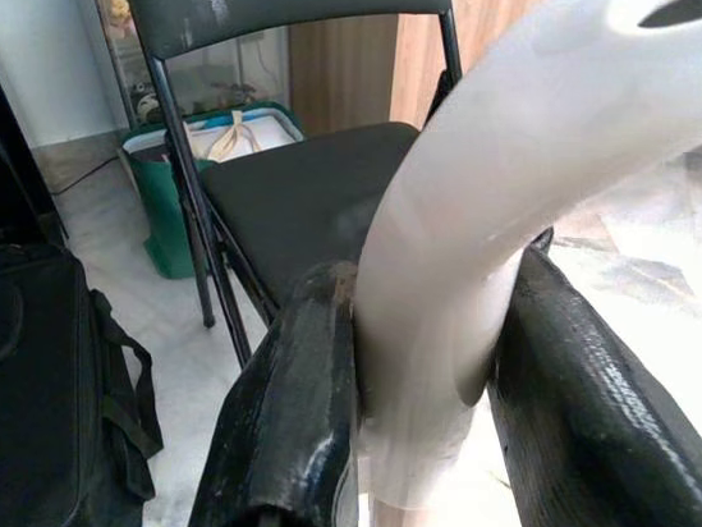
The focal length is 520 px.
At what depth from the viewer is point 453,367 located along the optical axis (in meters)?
0.072

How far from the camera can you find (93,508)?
22.66 inches

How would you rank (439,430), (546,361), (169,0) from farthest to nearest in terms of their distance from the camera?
(169,0)
(439,430)
(546,361)

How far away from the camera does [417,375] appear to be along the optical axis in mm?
73

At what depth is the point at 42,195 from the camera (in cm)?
98.6

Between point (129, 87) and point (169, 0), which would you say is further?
point (129, 87)

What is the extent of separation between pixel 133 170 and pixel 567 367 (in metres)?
1.062

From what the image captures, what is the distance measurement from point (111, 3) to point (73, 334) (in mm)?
636

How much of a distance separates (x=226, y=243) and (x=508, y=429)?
0.611 m

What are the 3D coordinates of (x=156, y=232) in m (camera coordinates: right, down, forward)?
(-0.402, -0.065, 1.057)

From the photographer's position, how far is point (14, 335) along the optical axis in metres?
0.717

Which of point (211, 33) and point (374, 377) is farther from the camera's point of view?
point (211, 33)

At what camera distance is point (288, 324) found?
6.8 cm

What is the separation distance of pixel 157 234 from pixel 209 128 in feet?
0.834

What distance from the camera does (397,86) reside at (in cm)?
108.9

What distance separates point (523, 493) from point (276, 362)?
0.123ft

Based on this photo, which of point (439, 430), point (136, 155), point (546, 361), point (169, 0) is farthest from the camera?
point (136, 155)

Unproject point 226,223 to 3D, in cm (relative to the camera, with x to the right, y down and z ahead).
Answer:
(-16.0, -5.2, 66.1)

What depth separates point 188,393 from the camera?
0.910m

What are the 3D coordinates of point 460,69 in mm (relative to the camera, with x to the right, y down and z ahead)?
(165, -290, 783)

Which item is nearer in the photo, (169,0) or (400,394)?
(400,394)

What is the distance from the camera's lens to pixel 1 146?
797mm

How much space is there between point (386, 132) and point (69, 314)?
56.3cm
